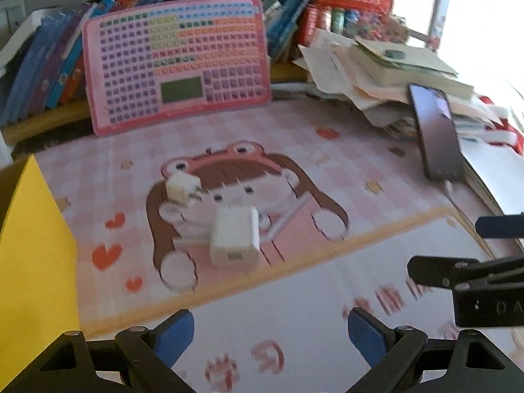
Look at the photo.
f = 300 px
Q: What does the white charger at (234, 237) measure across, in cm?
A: approx. 4.3 cm
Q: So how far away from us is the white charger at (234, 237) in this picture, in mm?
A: approx. 255 mm
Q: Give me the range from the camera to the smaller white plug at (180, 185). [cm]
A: approx. 30.2 cm
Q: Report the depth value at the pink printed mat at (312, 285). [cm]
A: approx. 25.9 cm
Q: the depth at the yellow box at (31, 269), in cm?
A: approx. 15.3 cm
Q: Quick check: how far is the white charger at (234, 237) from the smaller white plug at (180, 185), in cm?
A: approx. 9.7 cm
